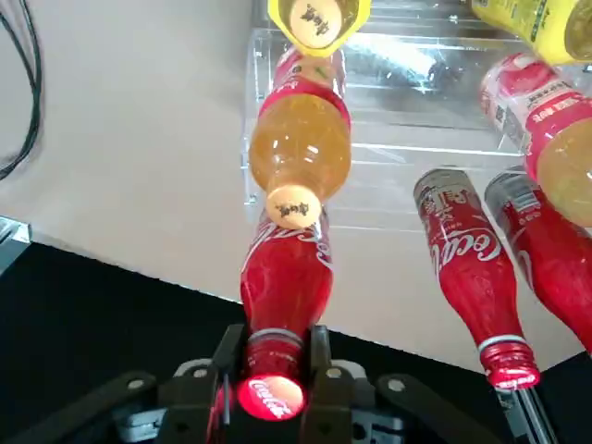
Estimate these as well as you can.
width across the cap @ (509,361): 1.1 inches
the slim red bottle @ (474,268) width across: 1.9 inches
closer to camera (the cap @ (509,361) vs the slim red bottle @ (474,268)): the cap
